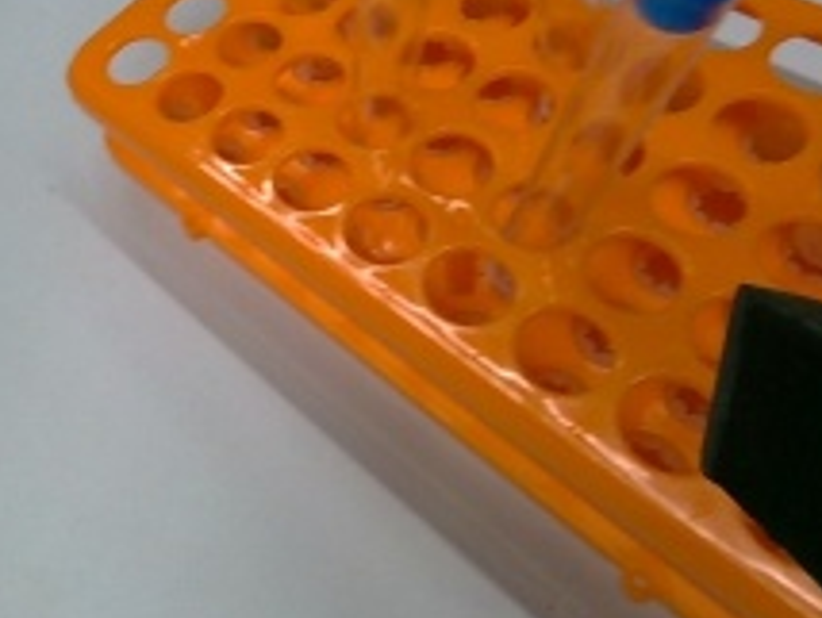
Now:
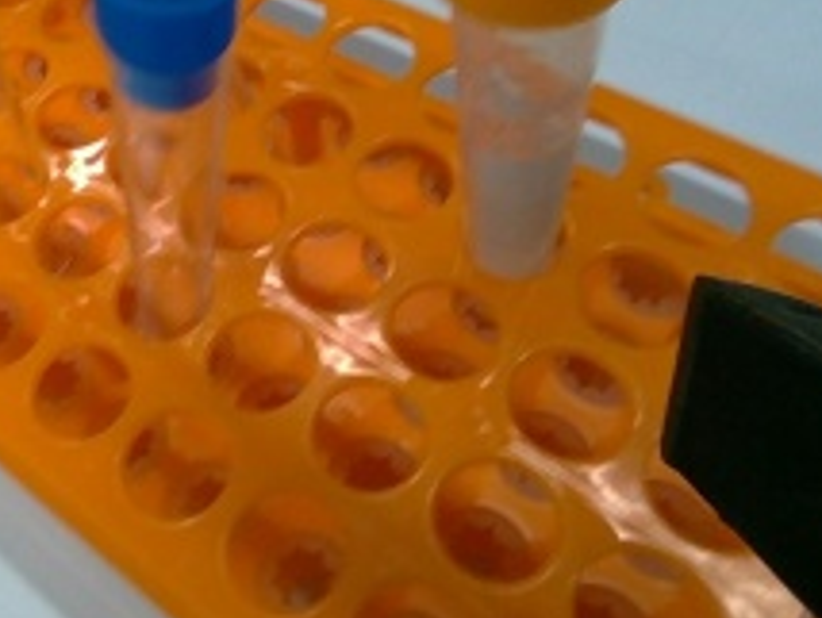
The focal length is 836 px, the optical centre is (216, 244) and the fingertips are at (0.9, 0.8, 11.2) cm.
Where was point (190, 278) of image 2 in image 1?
[593, 190]
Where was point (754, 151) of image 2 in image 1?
out of view
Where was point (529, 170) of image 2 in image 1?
out of view
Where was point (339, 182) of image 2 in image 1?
[698, 130]
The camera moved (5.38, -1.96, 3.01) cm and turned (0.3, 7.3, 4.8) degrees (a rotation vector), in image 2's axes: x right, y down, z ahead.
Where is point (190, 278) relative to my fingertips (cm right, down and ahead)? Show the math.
Same point in image 1: (593, 190)
Lens distortion: small
Corrected for the turn = (593, 190) rotated by (-0.3, -7.3, -4.8) degrees = (466, 171)
Shift in x = 466 - 190 = 276 px
Pixels from centre = 466 - 216 = 250 px
Depth = (focal length * move right - pixels from centre * move ahead) / shift = (836 * 5.38 - 250 * 3.01) / 276 = (4497.68 - 752.5) / 276 = 3745.18 / 276 = 13.6 cm
Right of the camera = (x - centre x) * depth / focal length = (190 - 216) * 13.6 / 836 = -0.4 cm
Down from the camera = (y - centre y) * depth / focal length = (278 - 244) * 13.6 / 836 = 0.6 cm
Offset = (right, down, depth) - fingertips = (-0.4, 0.6, 13.6) - (0.9, 0.8, 11.2) = (-1.3, -0.2, 2.4) cm
Would the fingertips close on that exact spot? no
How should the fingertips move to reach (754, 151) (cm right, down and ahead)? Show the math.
Same point in image 1: out of view, so can't triangulate
Depth: about 14.8 cm
Right of the camera = (x - centre x) * depth / focal length = (754 - 216) * 14.8 / 836 = 9.5 cm
Down from the camera = (y - centre y) * depth / focal length = (151 - 244) * 14.8 / 836 = -1.6 cm
Offset = (right, down, depth) - fingertips = (9.5, -1.6, 14.8) - (0.9, 0.8, 11.2) = (8.6, -2.4, 3.6) cm
Would the fingertips close on that exact spot? no
